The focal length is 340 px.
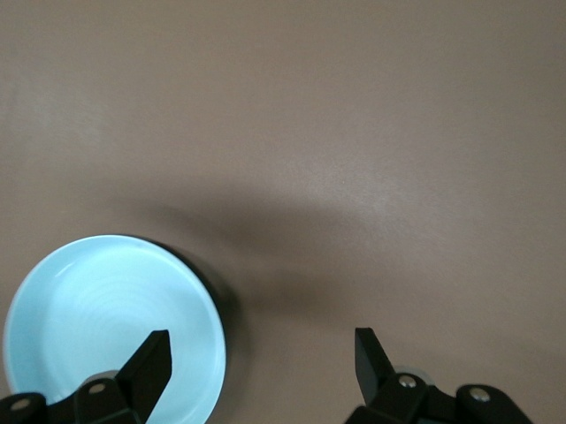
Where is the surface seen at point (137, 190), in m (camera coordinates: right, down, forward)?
(-0.125, -0.020, 0.289)

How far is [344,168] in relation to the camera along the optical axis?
27.1 cm

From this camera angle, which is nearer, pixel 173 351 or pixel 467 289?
pixel 467 289

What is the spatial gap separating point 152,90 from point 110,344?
0.720 feet

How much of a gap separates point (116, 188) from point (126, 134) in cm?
4.7

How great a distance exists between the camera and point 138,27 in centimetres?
28.7

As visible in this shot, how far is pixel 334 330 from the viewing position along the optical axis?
0.897ft

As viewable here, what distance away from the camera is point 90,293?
292 mm

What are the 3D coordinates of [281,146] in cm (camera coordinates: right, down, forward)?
(-0.3, -5.4, 27.6)

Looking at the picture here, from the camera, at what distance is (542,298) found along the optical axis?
10.14 inches

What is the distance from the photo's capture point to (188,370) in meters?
0.283

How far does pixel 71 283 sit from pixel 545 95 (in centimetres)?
41.1

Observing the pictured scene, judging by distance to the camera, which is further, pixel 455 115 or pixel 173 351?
pixel 173 351

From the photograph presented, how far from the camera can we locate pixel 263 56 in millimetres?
277

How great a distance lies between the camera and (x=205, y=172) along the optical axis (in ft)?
0.928

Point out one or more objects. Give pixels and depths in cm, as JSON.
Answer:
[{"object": "pale-blue plate", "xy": [96, 326], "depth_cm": 29.3}]

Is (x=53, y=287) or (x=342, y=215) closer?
(x=342, y=215)

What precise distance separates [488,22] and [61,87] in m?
0.354
